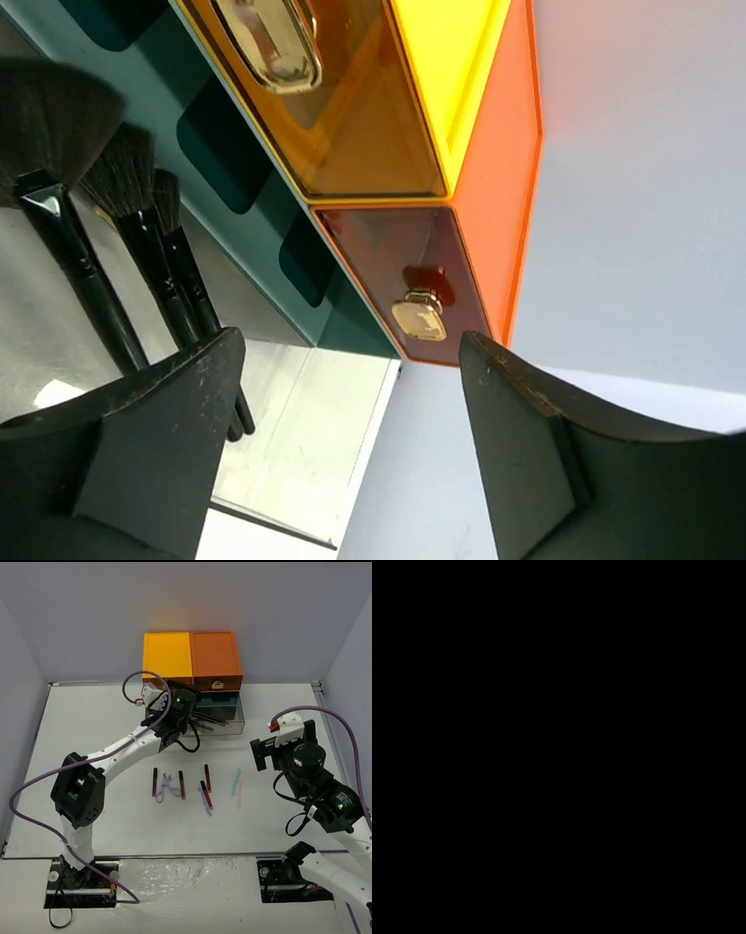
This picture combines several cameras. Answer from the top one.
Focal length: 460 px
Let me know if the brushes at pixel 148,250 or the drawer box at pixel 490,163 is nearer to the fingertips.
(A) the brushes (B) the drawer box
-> (A)
